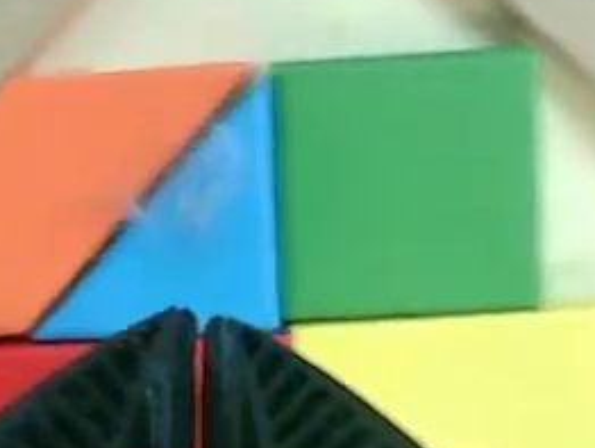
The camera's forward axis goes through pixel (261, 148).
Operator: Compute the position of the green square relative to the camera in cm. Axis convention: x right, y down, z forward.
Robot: (1.9, 0.1, 13.7)
